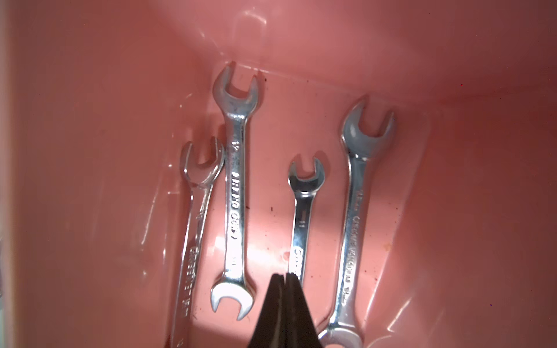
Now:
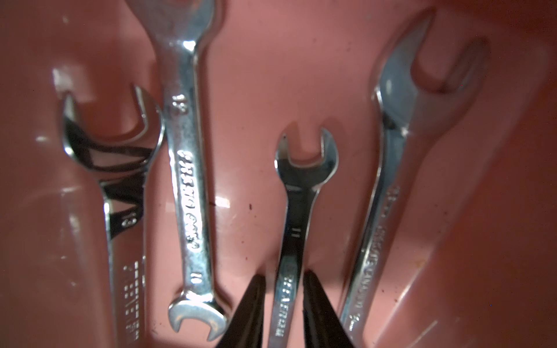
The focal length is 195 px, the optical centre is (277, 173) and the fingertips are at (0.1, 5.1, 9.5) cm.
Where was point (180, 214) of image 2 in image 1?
[228, 213]
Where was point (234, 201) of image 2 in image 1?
[261, 205]
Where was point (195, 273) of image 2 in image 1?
[234, 258]
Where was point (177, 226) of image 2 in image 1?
[224, 222]
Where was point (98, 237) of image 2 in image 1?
[181, 227]
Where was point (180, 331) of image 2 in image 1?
[217, 311]
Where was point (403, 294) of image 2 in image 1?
[381, 274]
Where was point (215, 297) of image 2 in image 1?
[245, 280]
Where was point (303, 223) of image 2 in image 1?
[306, 218]
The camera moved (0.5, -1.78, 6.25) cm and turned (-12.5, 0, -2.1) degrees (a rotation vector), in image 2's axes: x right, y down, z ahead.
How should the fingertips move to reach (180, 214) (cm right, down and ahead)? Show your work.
In image 1: (228, 213)
Lens distortion: small
Corrected for the turn = (228, 213) rotated by (12.5, 0, 2.1) degrees = (228, 168)
Shift in x = 228 - 180 = 48 px
Pixels from centre = 228 - 277 = -49 px
Depth = (focal length * move right - pixels from centre * move ahead) / shift = (195 * 0.5 - (-49) * 6.25) / 48 = (97.5 - (-306.25)) / 48 = 403.75 / 48 = 8.4 cm
Right of the camera ≈ -4.2 cm
Down from the camera ≈ 1.6 cm
From the fingertips = (right, down, depth) - fingertips = (-4.2, 1.6, 8.4) - (0.1, 5.1, 9.5) = (-4.3, -3.5, -1.1) cm
Between the fingers? no
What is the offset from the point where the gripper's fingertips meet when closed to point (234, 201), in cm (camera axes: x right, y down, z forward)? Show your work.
In image 1: (261, 205)
Lens distortion: small
Corrected for the turn = (261, 205) rotated by (12.5, 0, 2.1) degrees = (261, 162)
Shift in y = 162 - 201 = -39 px
Pixels from centre = 162 - 173 = -11 px
Depth = (focal length * move down - pixels from centre * move ahead) / shift = (195 * (-1.78) - (-11) * 6.25) / (-39) = (-347.1 - (-68.75)) / (-39) = -278.35 / (-39) = 7.1 cm
Right of the camera = (x - centre x) * depth / focal length = (234 - 277) * 7.1 / 195 = -1.6 cm
Down from the camera = (y - centre y) * depth / focal length = (201 - 173) * 7.1 / 195 = 1.0 cm
From the fingertips = (right, down, depth) - fingertips = (-1.6, 1.0, 7.1) - (0.1, 5.1, 9.5) = (-1.7, -4.1, -2.4) cm
Between the fingers? no
